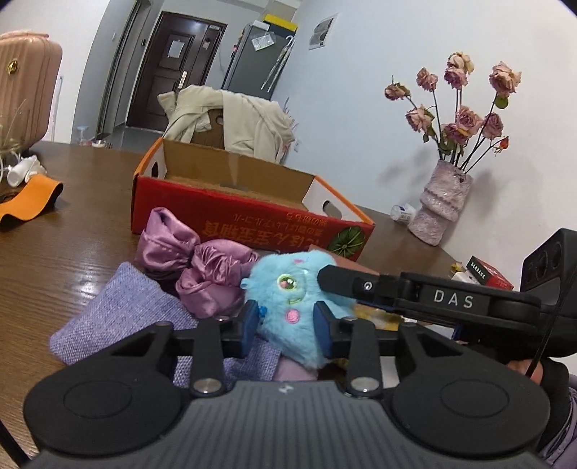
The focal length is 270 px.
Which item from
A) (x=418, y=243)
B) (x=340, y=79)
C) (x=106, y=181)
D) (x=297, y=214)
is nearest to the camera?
(x=297, y=214)

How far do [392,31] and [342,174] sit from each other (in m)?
0.852

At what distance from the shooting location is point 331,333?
102 millimetres

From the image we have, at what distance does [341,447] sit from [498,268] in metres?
0.762

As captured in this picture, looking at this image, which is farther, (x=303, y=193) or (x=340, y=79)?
(x=340, y=79)

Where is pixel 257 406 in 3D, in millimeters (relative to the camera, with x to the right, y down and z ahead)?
(-7, 37, 52)

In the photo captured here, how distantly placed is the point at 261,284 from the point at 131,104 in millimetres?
4769

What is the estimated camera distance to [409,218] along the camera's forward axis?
2.548ft

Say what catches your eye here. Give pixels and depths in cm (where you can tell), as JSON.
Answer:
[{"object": "orange strap", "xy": [32, 198]}, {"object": "purple satin scrunchie", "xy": [195, 260], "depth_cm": 19.2}, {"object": "lavender fabric pouch", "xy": [115, 314], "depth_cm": 13.5}, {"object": "fluffy blue plush toy", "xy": [289, 289], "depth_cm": 16.4}]

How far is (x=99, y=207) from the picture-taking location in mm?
286

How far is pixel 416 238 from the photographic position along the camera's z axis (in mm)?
712

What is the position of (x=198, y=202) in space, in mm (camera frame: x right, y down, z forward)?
(-96, -41, 275)

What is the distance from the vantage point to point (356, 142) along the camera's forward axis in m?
1.234

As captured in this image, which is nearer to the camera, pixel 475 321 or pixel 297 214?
pixel 475 321

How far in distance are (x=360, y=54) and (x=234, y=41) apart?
3.306 meters

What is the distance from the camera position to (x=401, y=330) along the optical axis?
0.090 metres

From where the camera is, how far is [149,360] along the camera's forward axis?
0.066 meters

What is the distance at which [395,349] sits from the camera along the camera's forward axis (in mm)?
90
